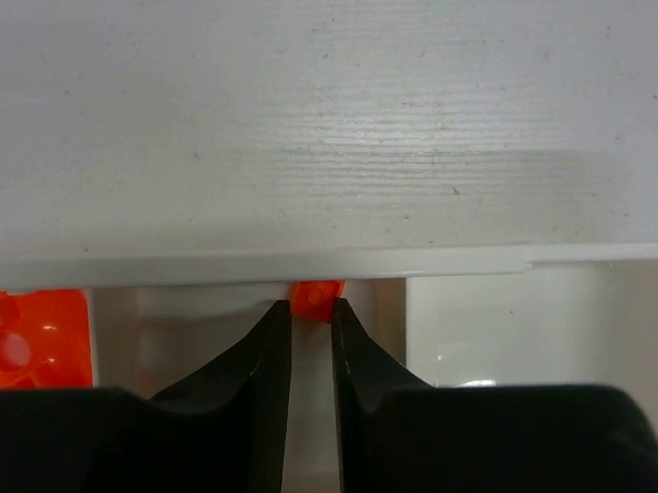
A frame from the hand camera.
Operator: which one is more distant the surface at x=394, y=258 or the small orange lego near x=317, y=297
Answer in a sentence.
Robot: Comparing how far the surface at x=394, y=258 and the small orange lego near x=317, y=297 are from the camera, the farther is the small orange lego near x=317, y=297.
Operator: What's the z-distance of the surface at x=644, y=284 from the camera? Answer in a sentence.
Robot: In camera coordinates, the surface at x=644, y=284 has a depth of 17.7 cm.
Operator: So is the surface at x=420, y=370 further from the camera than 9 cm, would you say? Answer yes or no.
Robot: yes
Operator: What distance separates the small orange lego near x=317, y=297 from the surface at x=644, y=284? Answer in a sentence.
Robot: The straight-line distance between the small orange lego near x=317, y=297 and the surface at x=644, y=284 is 13.5 cm.
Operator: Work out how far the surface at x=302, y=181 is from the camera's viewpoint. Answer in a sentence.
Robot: In camera coordinates, the surface at x=302, y=181 has a depth of 15.9 cm.
